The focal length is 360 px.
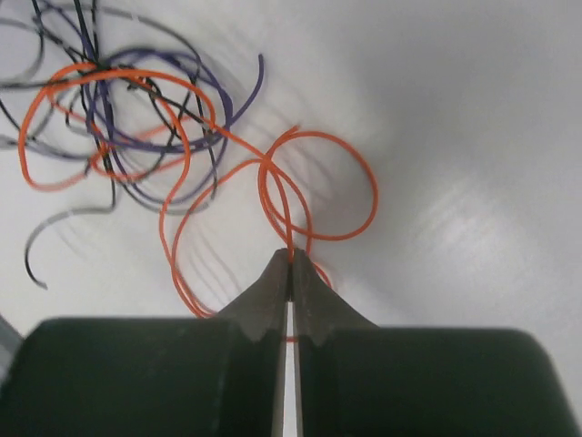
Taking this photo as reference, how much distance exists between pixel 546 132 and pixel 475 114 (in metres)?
0.026

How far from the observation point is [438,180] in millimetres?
142

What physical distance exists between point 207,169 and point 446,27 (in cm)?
11.1

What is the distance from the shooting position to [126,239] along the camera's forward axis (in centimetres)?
18.3

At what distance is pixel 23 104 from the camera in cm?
17.5

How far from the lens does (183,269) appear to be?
0.590 ft

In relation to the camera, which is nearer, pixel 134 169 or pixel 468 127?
pixel 468 127

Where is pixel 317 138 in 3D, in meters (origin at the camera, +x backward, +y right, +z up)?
(-0.148, 0.010, 0.035)

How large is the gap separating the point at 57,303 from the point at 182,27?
170 millimetres

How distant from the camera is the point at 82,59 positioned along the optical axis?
0.161m

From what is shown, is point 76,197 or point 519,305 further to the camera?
point 76,197

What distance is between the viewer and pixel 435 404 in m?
0.029

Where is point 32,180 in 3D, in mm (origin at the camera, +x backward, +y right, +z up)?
(-186, -140, 22)

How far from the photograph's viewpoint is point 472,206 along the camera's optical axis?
14.1 centimetres

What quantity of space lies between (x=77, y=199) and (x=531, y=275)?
0.708 ft

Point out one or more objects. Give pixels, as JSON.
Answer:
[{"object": "orange wire", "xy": [318, 136]}]

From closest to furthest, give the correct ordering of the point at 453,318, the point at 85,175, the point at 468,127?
1. the point at 468,127
2. the point at 453,318
3. the point at 85,175

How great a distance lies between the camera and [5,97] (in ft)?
0.577
